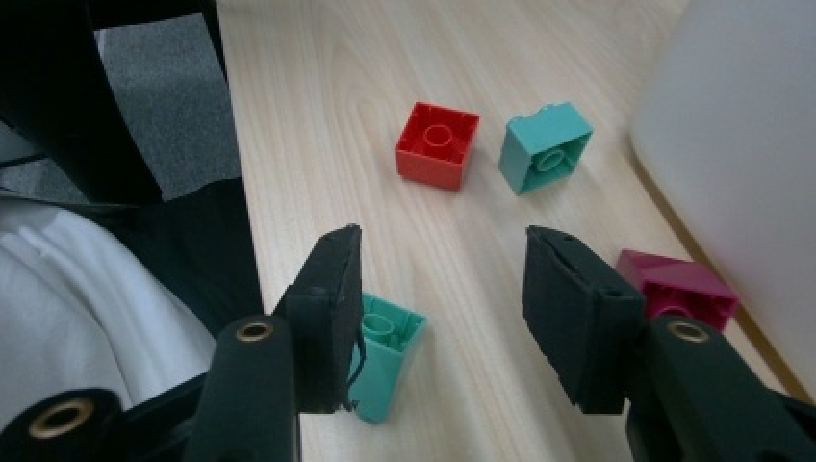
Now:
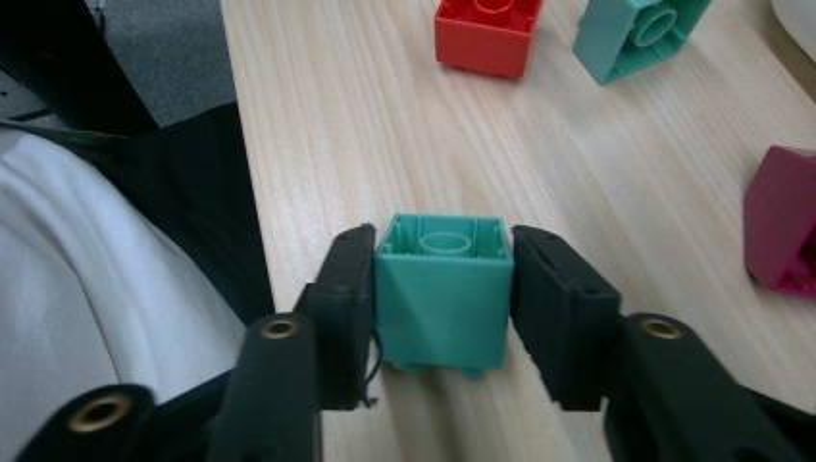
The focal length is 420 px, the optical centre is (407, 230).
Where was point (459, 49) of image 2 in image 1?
[413, 169]
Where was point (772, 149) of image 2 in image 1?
[623, 250]
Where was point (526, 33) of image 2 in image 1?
[459, 164]
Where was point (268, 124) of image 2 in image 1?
[269, 218]
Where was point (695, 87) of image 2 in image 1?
[583, 199]
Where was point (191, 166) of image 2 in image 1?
[197, 237]
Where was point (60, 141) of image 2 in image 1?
[85, 213]
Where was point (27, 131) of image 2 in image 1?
[60, 206]
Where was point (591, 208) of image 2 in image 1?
[505, 290]
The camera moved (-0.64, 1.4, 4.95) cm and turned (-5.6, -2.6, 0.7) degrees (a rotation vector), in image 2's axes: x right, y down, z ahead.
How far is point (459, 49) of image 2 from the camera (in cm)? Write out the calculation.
Match in image 1: (413, 169)
Lens distortion: small
With the camera's turn undone = (413, 169) rotated by (5.6, 2.6, -0.7) degrees = (431, 126)
Shift in y = 126 - 49 = 77 px
Pixels from centre = 126 - 230 = -104 px
Depth = (focal length * move down - pixels from centre * move ahead) / shift = (420 * 1.4 - (-104) * 4.95) / 77 = (588 - (-514.8)) / 77 = 1102.8 / 77 = 14.3 cm
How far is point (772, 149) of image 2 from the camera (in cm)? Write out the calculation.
Match in image 1: (623, 250)
Lens distortion: small
With the camera's turn undone = (623, 250) rotated by (5.6, 2.6, -0.7) degrees = (648, 206)
Shift in x = 648 - 772 = -124 px
Pixels from centre = 648 - 407 = 241 px
Depth = (focal length * move right - pixels from centre * move ahead) / shift = (420 * (-0.64) - 241 * 4.95) / (-124) = (-268.8 - 1192.95) / (-124) = -1461.75 / (-124) = 11.8 cm
